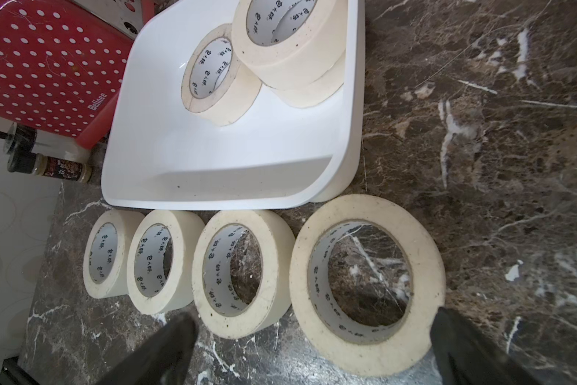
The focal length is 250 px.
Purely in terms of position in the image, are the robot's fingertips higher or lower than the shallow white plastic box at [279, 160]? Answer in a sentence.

In the image, the robot's fingertips appear lower than the shallow white plastic box at [279, 160].

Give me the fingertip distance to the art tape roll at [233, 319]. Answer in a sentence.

Right now, the art tape roll at [233, 319] is 16.5 cm from the gripper tips.

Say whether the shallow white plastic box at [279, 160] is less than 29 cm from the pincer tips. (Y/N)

Y

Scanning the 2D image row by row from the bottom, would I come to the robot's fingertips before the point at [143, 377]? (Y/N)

N.

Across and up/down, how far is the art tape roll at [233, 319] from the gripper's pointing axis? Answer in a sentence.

The sideways and vertical offset from the gripper's axis to the art tape roll at [233, 319] is 7.7 cm left and 11.7 cm down.

